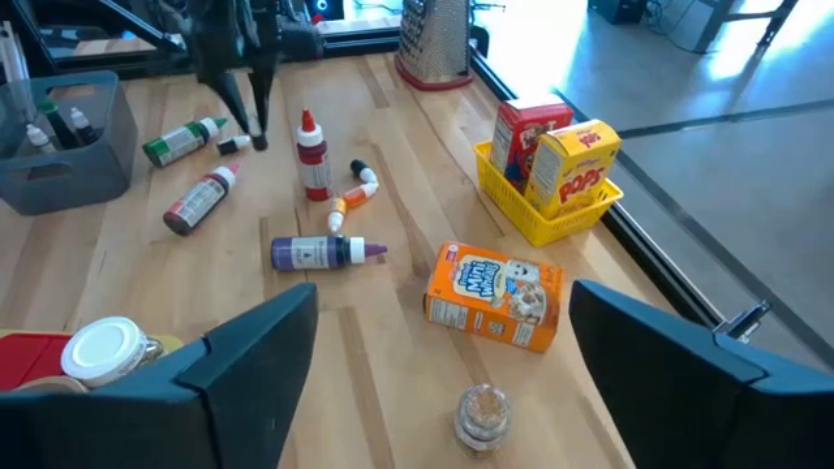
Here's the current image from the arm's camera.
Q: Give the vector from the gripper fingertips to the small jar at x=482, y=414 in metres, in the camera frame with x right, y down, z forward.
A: [0.039, 0.113, 0.193]
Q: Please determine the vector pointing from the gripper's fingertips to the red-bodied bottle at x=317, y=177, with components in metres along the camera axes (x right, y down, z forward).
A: [-0.126, -0.081, 0.397]
